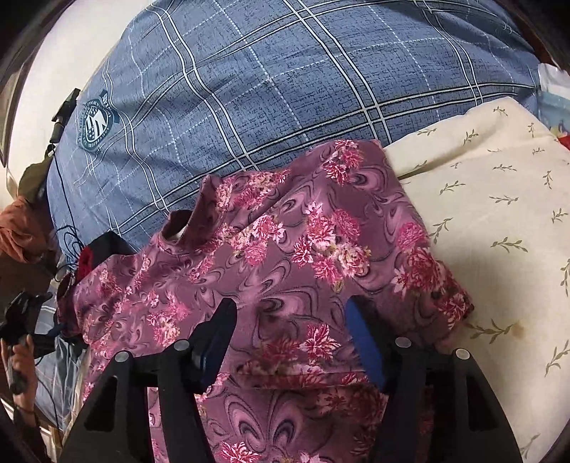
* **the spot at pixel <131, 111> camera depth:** 23 centimetres.
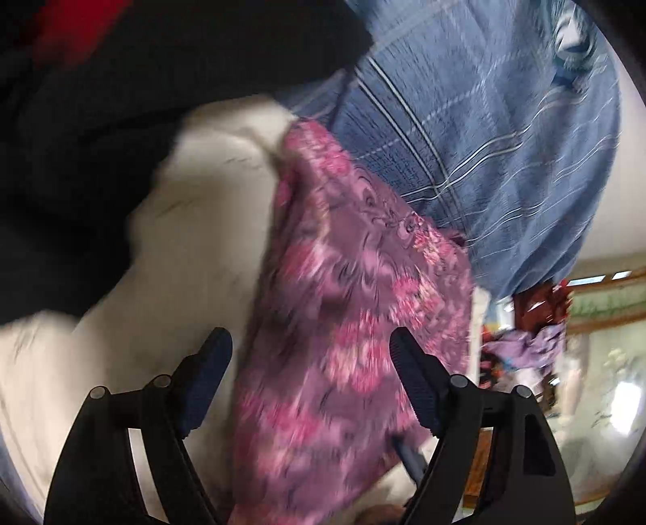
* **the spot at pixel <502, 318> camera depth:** 60 centimetres.
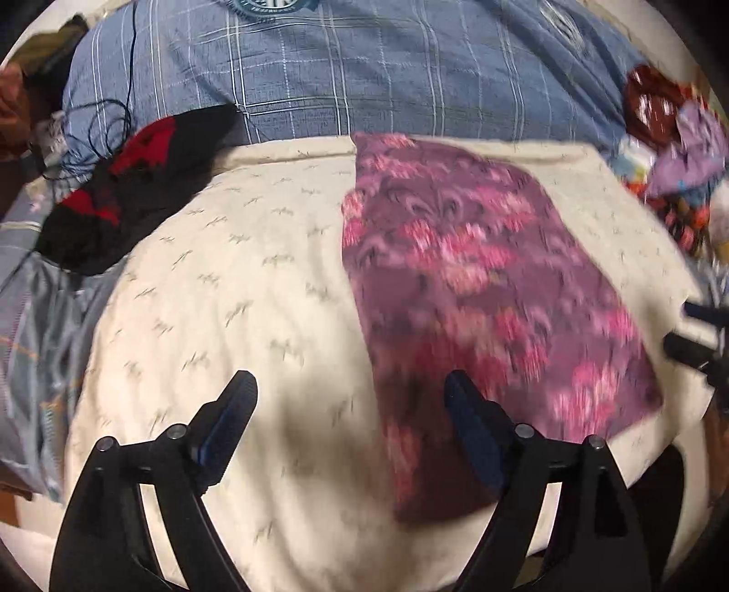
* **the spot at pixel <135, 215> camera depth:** 26 centimetres.
